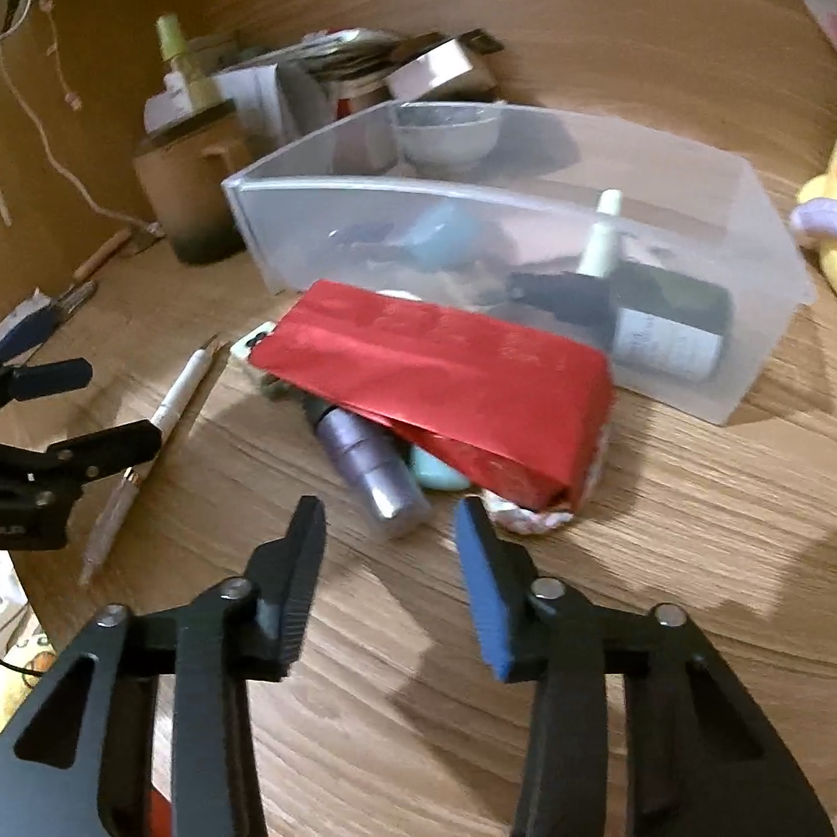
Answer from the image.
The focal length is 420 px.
If this photo were mirrored left-to-right, would the purple tube appear on the left or right of the dark bottle at (666, 330)? Answer: right
Should I advise someone starting from the dark bottle at (666, 330) to search to the left in the image for the purple tube? Answer: yes
If you scatter-plot the objects' pixel coordinates on matplotlib's default y-up axes without inverting them, which of the purple tube or the dark bottle at (666, 330) is plotted higher? Answer: the purple tube
